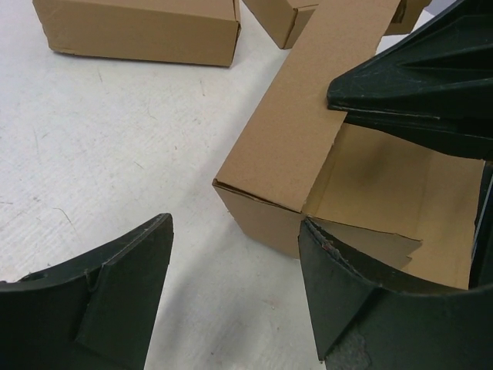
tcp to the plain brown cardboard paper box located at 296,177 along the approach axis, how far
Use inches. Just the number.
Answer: 0.6
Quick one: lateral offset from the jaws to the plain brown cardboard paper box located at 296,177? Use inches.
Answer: right: 1.2
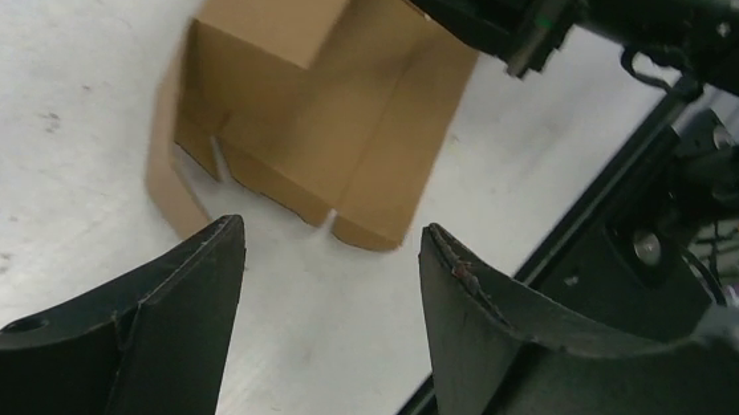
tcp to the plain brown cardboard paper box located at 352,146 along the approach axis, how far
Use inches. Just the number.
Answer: 6.2
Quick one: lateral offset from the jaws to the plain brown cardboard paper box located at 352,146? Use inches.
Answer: right: 0.2
